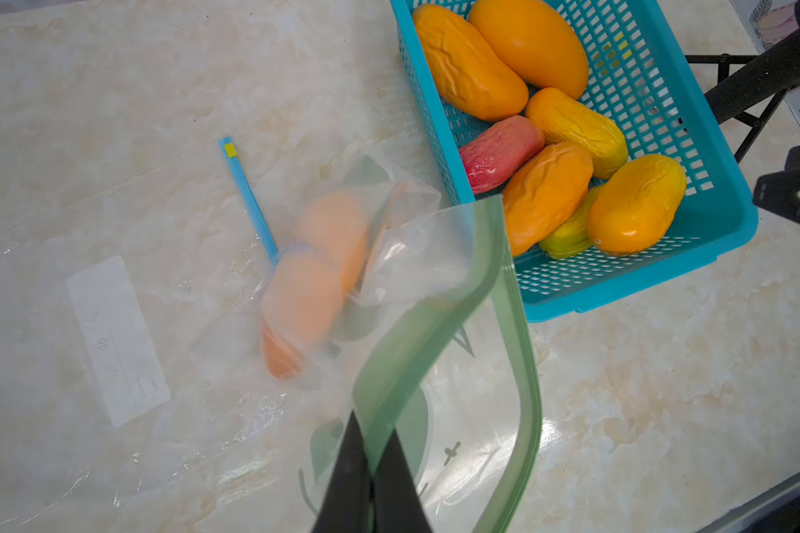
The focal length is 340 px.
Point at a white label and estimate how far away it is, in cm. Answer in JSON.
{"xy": [99, 287], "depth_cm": 32.2}
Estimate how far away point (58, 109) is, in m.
0.351
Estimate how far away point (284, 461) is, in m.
0.311
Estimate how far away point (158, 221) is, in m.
0.340
